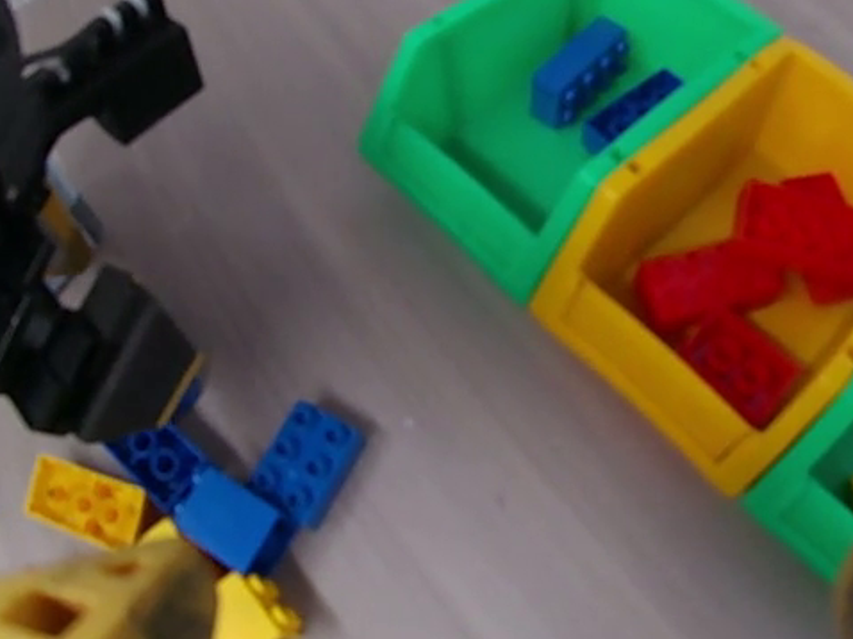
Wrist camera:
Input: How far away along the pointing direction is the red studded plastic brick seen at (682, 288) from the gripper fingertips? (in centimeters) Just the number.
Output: 22.4
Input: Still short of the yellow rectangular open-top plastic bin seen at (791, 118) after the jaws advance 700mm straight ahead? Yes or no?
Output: no
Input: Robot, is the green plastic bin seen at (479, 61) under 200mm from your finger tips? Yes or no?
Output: no
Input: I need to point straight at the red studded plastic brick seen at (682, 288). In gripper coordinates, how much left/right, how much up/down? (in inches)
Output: 2.5 right, 3.6 down
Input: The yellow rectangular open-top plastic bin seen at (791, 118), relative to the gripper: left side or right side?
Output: right
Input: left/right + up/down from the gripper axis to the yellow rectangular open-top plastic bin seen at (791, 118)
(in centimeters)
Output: 13.0 right, 3.6 down
